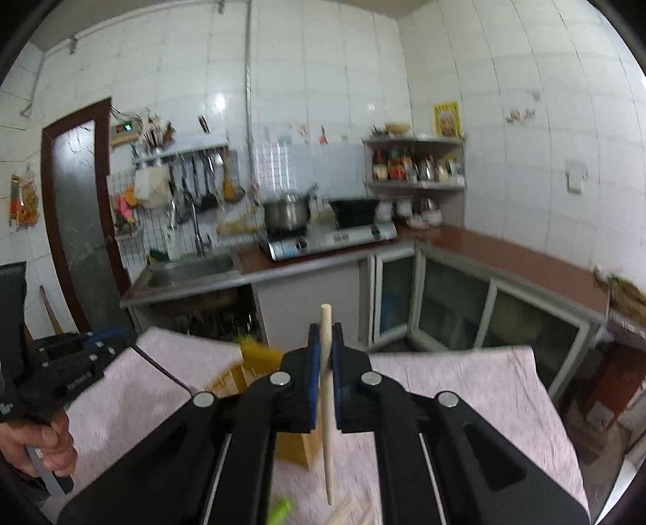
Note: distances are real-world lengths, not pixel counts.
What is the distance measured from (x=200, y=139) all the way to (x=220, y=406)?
1.545 meters

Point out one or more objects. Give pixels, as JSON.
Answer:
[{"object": "green frog-handled utensil", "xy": [281, 507]}, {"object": "wooden chopstick", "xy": [328, 403]}, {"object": "spoon handle", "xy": [162, 369]}]

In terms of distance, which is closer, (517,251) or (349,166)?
(517,251)

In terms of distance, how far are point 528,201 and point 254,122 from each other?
69.16 inches

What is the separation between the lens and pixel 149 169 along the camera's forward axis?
1.025m

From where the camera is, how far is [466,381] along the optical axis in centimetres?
41.0

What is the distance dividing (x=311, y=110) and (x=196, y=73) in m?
0.829

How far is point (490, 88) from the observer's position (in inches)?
40.80

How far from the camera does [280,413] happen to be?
0.220ft

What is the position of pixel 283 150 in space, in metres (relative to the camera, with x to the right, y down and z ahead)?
(-0.255, -0.727, 1.456)

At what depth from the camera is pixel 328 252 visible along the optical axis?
3.965 feet

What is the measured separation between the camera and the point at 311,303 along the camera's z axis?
1254mm

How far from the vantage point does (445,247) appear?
120.3cm

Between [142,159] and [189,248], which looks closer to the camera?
[142,159]

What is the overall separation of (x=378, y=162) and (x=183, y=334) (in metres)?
1.736

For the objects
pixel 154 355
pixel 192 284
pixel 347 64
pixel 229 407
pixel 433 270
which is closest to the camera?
pixel 229 407

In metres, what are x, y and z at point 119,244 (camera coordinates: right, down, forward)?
(-1.283, -0.132, 1.176)

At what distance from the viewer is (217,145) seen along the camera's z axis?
1.197 m
